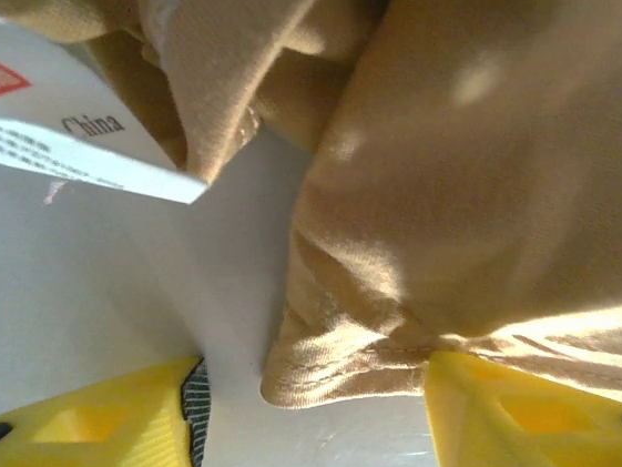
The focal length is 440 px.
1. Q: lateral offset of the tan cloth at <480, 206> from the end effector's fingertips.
Right: 2.8 centimeters.
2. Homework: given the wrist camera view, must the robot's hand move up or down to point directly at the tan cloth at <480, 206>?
Up.
